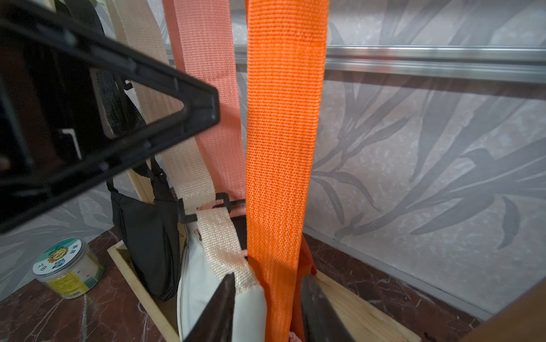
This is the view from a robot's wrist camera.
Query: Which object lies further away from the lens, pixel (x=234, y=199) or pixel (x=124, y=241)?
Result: Pixel (x=124, y=241).
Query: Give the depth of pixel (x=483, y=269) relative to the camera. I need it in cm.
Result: 34.6 cm.
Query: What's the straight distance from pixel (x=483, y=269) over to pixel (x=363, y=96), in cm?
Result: 36.4 cm.
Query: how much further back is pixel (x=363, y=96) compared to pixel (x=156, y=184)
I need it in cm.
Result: 6.1 cm.
